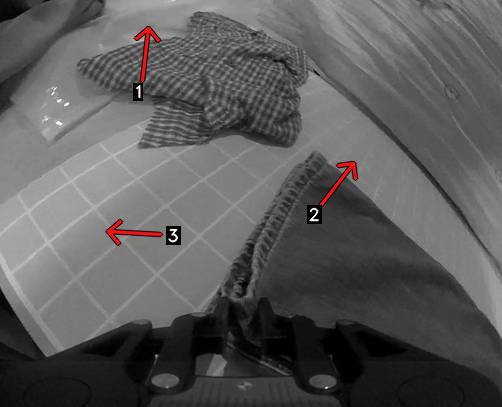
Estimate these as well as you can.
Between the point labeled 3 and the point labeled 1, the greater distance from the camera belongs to the point labeled 1.
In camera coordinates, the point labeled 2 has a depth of 37.9 centimeters.
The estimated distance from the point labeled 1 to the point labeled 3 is 39.5 centimeters.
